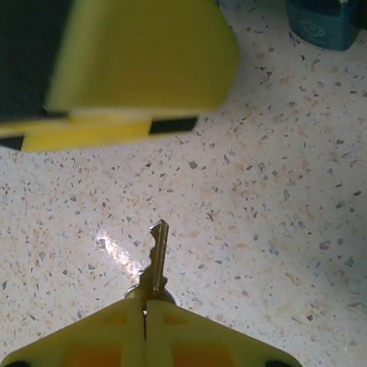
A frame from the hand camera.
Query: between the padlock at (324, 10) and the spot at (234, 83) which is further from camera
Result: spot at (234, 83)
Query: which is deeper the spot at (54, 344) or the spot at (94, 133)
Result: spot at (94, 133)
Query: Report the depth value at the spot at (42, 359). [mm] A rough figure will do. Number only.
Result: 62
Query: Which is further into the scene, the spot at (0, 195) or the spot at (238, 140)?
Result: spot at (0, 195)
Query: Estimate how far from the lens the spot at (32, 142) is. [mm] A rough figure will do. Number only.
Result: 127
